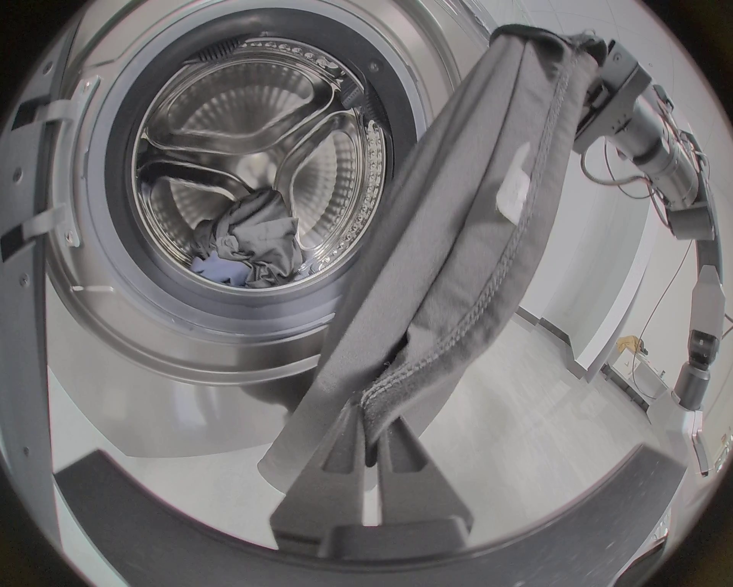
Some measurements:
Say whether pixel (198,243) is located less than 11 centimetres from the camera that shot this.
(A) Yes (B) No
B
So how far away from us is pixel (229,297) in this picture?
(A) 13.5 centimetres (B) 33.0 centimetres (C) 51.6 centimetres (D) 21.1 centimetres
D
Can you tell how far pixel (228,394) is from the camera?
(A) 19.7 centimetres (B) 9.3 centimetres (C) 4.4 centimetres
A
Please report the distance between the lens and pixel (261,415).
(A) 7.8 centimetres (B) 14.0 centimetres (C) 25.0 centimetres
C
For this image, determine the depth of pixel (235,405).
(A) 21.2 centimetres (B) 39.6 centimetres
A
